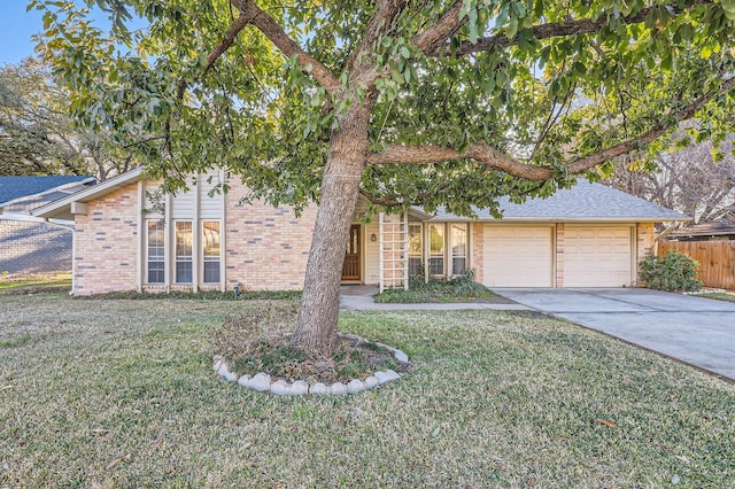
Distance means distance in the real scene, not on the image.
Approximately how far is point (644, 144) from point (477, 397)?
11.0ft

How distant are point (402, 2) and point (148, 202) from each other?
31.1 ft

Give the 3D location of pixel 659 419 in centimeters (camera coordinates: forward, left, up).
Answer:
(301, -236, -141)

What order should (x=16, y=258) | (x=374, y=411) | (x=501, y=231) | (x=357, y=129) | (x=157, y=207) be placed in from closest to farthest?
(x=374, y=411) → (x=357, y=129) → (x=157, y=207) → (x=501, y=231) → (x=16, y=258)

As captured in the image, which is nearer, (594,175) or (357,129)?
(357,129)

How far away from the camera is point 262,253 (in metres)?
10.6

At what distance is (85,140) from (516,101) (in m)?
19.7

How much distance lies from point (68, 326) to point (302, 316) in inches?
189

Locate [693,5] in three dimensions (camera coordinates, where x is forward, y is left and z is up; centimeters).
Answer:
(259, -225, 166)

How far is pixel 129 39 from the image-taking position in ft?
11.1

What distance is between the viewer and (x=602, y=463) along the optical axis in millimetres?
2434

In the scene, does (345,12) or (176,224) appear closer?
(345,12)

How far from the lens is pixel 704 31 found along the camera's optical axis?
9.82 feet

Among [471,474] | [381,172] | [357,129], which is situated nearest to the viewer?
[471,474]

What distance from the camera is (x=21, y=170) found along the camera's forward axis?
60.8ft

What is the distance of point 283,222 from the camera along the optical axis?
1050 cm

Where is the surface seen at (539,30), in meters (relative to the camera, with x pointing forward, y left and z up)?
(3.16, -1.45, 1.81)

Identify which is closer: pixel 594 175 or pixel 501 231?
pixel 594 175

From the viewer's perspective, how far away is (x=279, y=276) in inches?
416

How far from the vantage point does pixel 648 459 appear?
2.48 meters

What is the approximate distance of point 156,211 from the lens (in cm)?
1024

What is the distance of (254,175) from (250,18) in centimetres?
199

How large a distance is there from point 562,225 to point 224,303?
10.3m
